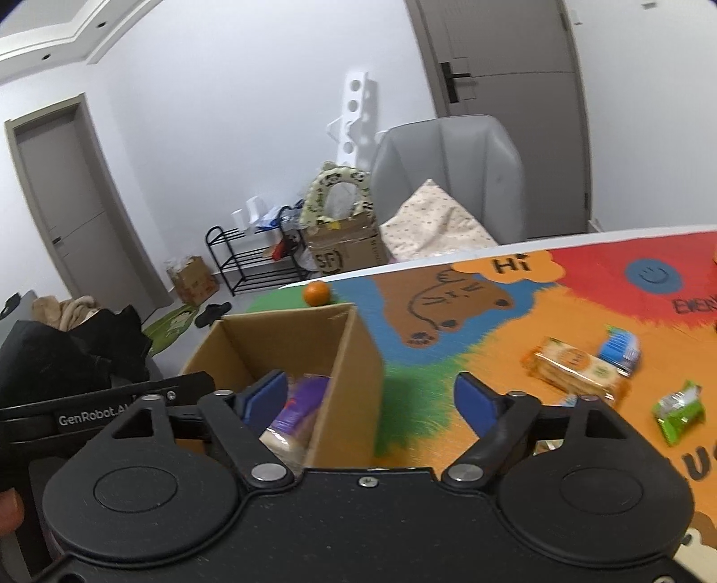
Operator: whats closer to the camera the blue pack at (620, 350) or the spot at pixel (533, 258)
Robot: Closer: the blue pack at (620, 350)
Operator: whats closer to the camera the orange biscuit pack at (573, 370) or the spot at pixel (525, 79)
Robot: Closer: the orange biscuit pack at (573, 370)
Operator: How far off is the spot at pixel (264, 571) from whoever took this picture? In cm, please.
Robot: Roughly 3.3 cm.
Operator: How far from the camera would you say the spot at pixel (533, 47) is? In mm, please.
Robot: It's 1248 mm away.
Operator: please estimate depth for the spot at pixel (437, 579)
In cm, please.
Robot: That's 3.3 cm.
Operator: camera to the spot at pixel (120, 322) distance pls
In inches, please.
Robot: The camera is 45.6 in from the spot at pixel (120, 322).
